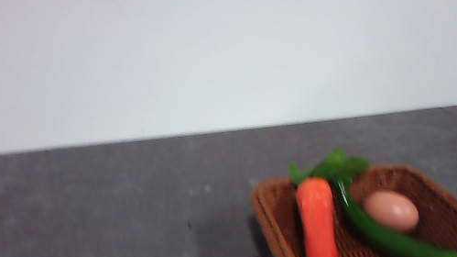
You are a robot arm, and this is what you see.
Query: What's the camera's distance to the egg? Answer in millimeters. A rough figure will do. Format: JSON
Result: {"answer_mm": 435}
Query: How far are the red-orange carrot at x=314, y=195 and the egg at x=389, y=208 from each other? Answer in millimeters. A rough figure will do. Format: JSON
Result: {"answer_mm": 85}
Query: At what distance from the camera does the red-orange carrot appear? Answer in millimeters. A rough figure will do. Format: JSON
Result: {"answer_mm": 414}
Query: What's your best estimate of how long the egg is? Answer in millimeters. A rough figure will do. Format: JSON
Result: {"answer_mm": 55}
